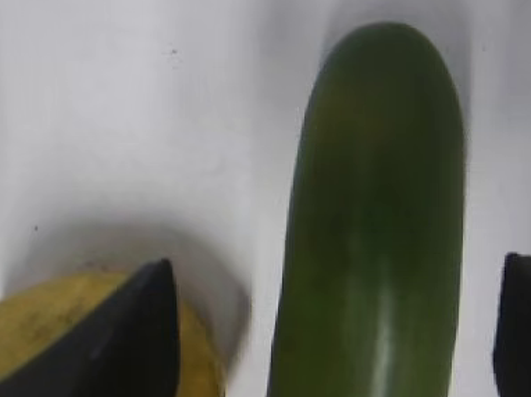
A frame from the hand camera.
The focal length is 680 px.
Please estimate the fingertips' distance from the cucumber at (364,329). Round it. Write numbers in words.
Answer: Three centimetres
